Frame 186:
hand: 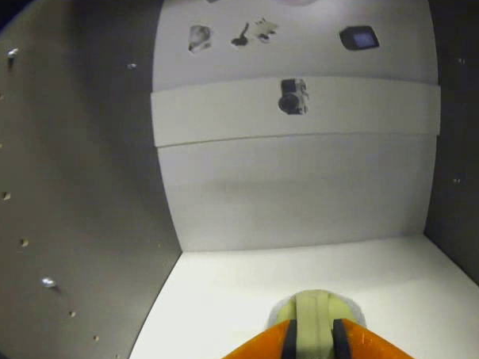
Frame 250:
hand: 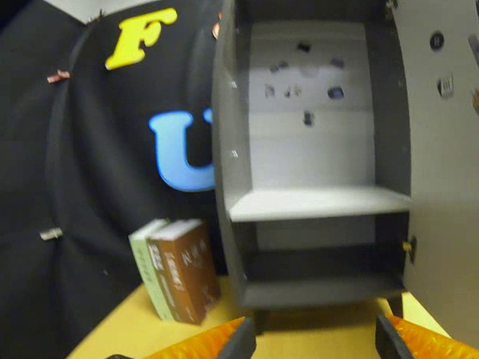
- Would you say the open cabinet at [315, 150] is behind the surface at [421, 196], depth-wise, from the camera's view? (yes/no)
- Yes.
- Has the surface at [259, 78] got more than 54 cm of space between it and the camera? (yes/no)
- Yes.
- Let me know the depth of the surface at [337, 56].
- About 66.5 cm.
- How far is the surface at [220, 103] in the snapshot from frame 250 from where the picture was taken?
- About 44.3 cm.
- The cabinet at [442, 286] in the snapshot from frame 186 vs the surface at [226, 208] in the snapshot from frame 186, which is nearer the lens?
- The cabinet at [442, 286] in the snapshot from frame 186.
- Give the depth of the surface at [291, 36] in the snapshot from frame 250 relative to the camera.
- About 68.6 cm.
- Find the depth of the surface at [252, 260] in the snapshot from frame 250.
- About 61.4 cm.
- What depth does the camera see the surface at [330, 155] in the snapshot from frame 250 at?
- About 69.0 cm.
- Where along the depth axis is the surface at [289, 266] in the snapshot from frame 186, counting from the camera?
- About 29.0 cm.
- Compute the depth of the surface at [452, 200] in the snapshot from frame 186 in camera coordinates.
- About 22.7 cm.
